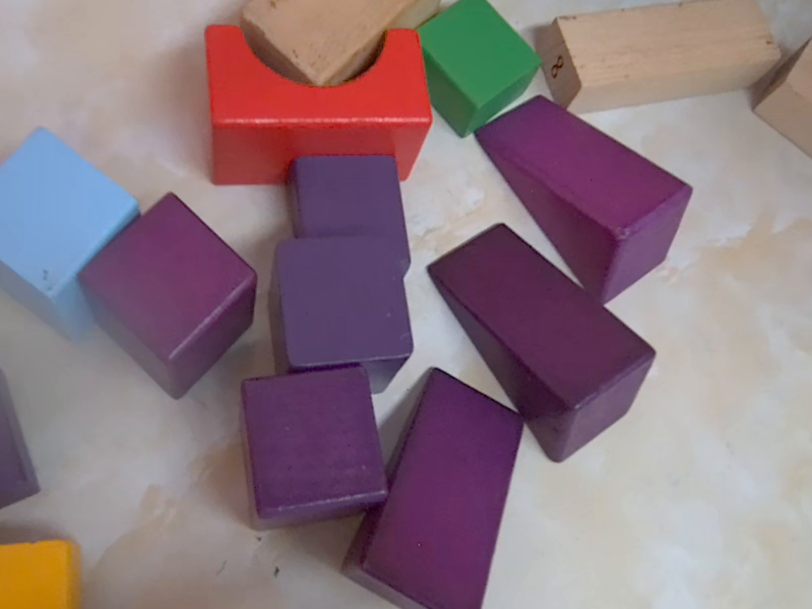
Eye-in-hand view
To put the yellow block seen at (0, 594) at the long purple brick seen at (602, 197), which way in the frame must it move? Answer with up or down. -> Up.
Picture the camera frozen in place: which way must the yellow block seen at (0, 594) move to reach the horizontal centre of the image? -> Right.
To get to the yellow block seen at (0, 594) in this view, which way must the long purple brick seen at (602, 197) slide, left or right? -> Left.
